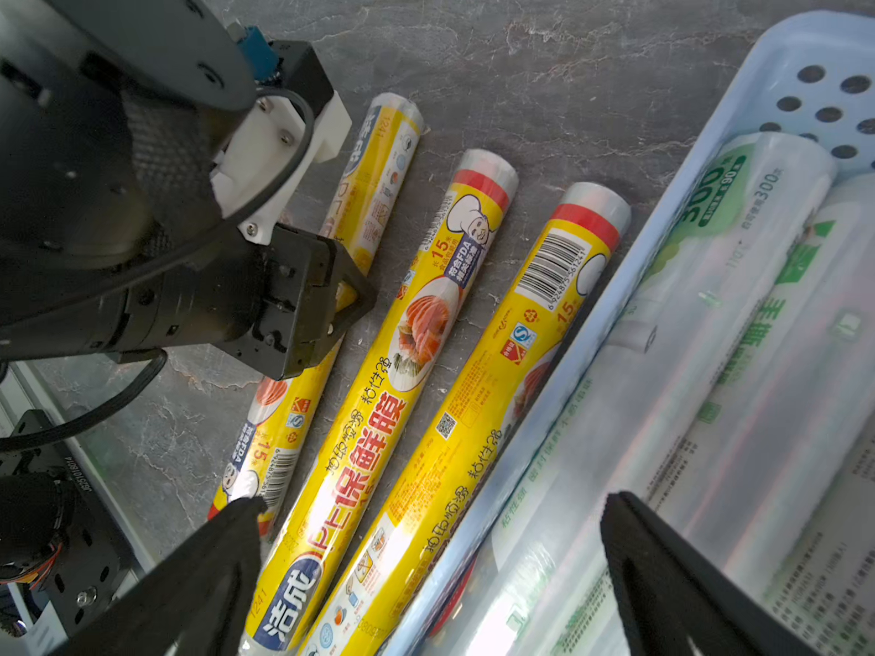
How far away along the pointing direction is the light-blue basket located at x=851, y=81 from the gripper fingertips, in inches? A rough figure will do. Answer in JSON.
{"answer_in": 4}
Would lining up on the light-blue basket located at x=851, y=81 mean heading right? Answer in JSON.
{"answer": true}
